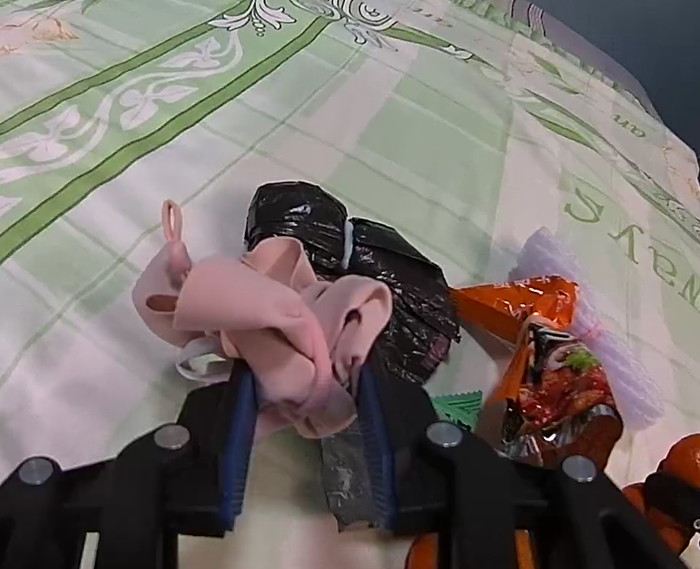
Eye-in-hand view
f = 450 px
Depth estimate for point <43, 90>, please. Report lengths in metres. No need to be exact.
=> ~0.25 m
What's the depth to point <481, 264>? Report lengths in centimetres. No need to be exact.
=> ~30 cm
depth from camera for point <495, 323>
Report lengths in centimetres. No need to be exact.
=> ~25 cm
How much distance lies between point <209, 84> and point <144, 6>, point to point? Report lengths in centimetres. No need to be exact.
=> ~17 cm
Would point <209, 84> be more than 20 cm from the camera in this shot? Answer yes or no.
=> Yes
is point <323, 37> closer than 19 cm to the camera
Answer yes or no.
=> No
